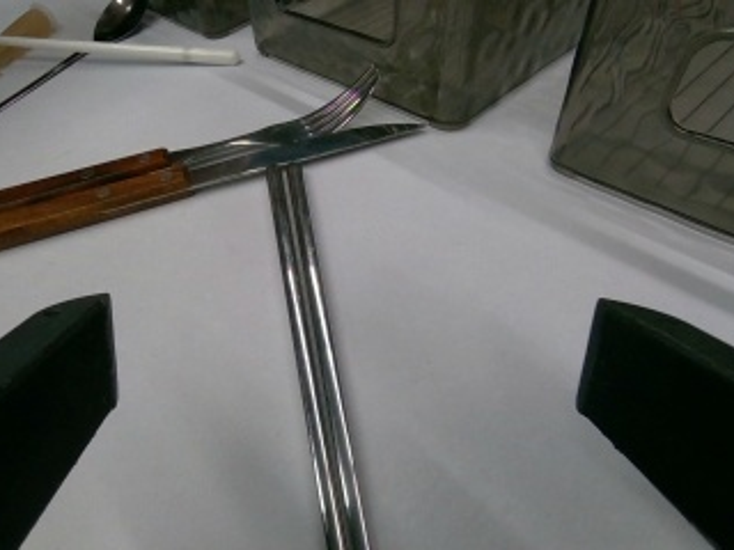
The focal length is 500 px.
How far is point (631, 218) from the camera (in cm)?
17.7
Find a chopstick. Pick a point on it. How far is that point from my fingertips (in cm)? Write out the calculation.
Where the fingertips would meet: at (335, 303), depth ~ 11.2 cm
Chopstick: at (345, 523), depth ~ 12.1 cm
Ahead = object depth - fingertip depth = 12.1 - 11.2 = 0.9 cm
Right of the fingertips ~ 0.3 cm
Down from the fingertips ~ 5.4 cm
Distance = sqrt(ahead**2 + right**2 + down**2) = sqrt(0.9**2 + 0.3**2 + 5.4**2) = 5.5 cm
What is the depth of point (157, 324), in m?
0.172
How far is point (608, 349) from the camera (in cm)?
8.0
